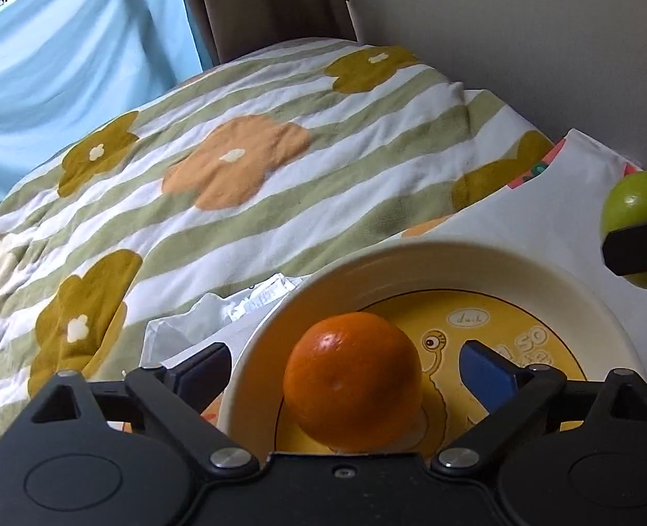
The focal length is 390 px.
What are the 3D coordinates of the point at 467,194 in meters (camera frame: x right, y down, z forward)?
(0.203, -0.097, 0.516)

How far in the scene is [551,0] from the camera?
20.49 inches

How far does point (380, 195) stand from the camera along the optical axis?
538 millimetres

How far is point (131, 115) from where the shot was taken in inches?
35.95

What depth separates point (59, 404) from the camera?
0.079 meters

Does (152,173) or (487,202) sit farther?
(152,173)

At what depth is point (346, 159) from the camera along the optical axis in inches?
24.67

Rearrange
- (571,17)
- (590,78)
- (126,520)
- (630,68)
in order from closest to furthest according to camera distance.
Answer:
1. (126,520)
2. (630,68)
3. (571,17)
4. (590,78)

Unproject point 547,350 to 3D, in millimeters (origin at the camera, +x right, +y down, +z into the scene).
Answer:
(117, 47, 176)

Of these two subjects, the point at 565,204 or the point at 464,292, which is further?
the point at 565,204

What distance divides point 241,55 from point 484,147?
3.171 feet

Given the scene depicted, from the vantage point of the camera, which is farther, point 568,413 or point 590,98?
point 590,98

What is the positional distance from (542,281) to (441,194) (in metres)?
0.355

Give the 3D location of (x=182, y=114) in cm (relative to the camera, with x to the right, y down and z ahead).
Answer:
(-35.2, -36.3, 86.0)

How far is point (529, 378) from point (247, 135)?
0.733 metres

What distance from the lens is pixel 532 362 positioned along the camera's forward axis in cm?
17.6

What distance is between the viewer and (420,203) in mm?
516

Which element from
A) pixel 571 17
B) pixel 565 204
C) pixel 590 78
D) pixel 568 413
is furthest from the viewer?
pixel 590 78

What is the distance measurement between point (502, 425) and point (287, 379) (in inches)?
4.22

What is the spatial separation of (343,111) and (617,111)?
0.553 metres

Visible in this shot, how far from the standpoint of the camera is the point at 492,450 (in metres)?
0.061

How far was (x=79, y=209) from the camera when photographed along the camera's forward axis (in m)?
0.736

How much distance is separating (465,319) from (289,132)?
1.971ft
